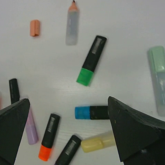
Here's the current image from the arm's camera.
How far does the arm still need to advance before the fingertips are even with the green cap located at (84, 76)? Tell me briefly.
106 millimeters or so.
Am I to the right of the orange cap located at (44, 153), meaning I should slide left? (yes/no)
Yes
Say whether the arm needs to shift left or right to align with the blue cap located at (82, 112). Tell me briefly.
Right for the blue cap located at (82, 112).
How far left or right of the fingertips is the green cap located at (84, 76)? Tell me briefly.
Estimate: 30 millimeters right.
Tell me how much farther the gripper must advance to line up with the blue cap located at (82, 112). Tell me briefly.
Roughly 48 millimeters ahead of the tips.
Is the mint pen located at (161, 80) at a distance of less than 330 millimeters from the tips of the gripper fingers? (yes/no)
Yes
Lateral offset, tool tip to the pastel yellow pen located at (98, 142)? Tell me briefly.
From here, 53 millimeters right.
